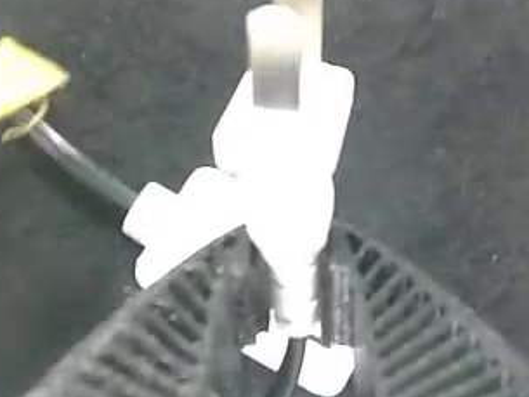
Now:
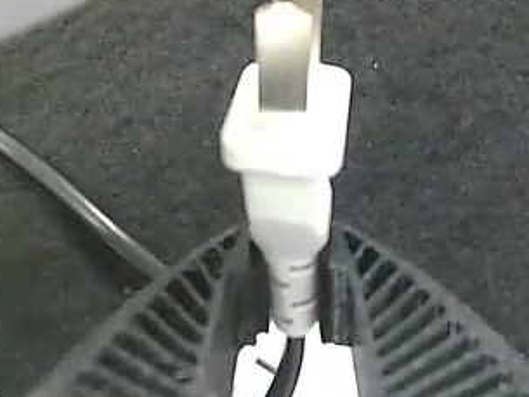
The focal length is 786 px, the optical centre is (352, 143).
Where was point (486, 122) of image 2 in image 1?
[464, 9]
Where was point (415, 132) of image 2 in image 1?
[386, 24]
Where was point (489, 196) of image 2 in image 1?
[465, 92]
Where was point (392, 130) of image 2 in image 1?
[361, 23]
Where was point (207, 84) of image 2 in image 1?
out of view
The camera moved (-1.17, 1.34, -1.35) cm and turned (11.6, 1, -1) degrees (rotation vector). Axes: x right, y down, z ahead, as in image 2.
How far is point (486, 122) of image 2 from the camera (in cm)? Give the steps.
Match in image 1: (464, 9)
Lens distortion: small
Corrected for the turn = (464, 9) rotated by (-11.6, -1, 1) degrees = (449, 171)
Parallax in y = 171 − 122 = 49 px
Pixels from centre = 171 − 143 = 28 px
Depth = (focal length × move down − pixels from centre × move ahead) ÷ parallax = (786 × 1.34 − 28 × (-1.35)) ÷ 49 = (1053.24 − (-37.8)) ÷ 49 = 1091.04 ÷ 49 = 22.3 cm
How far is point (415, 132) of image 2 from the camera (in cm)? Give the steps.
Match in image 1: (386, 24)
Lens distortion: small
Corrected for the turn = (386, 24) rotated by (-11.6, -1, 1) degrees = (373, 185)
Parallax in y = 185 − 132 = 53 px
Pixels from centre = 185 − 143 = 42 px
Depth = (focal length × move down − pixels from centre × move ahead) ÷ parallax = (786 × 1.34 − 42 × (-1.35)) ÷ 53 = (1053.24 − (-56.7)) ÷ 53 = 1109.94 ÷ 53 = 20.9 cm
